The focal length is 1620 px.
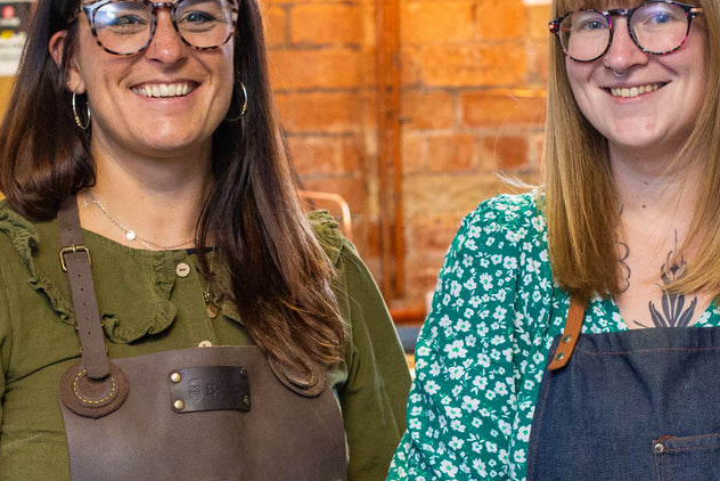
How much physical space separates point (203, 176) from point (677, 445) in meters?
0.58

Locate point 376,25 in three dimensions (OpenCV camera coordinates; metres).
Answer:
(0.04, -0.52, 3.97)

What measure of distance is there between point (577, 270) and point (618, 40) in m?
0.22

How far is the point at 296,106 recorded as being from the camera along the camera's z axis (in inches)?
156

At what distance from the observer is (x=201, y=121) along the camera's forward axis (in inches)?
64.8

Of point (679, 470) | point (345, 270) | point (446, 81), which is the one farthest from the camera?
point (446, 81)

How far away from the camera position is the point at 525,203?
65.8 inches

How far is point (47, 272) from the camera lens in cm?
158

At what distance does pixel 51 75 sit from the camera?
66.3 inches

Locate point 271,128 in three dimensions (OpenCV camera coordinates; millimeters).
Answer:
(-96, -121, 1769)

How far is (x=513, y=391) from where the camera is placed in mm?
1590

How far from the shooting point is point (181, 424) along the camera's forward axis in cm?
154

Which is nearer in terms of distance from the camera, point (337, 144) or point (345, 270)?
point (345, 270)

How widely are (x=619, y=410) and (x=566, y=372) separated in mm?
65

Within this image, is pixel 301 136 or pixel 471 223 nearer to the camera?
pixel 471 223

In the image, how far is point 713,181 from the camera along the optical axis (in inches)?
62.8

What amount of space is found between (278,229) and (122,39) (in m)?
0.26

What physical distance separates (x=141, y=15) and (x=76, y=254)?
0.25m

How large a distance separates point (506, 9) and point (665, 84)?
2.37m

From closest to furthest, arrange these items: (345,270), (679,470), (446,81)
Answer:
(679,470), (345,270), (446,81)

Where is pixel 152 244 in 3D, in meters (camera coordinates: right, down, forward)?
(-0.21, 0.00, 1.66)

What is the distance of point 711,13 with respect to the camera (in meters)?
1.57

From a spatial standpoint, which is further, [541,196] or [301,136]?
[301,136]
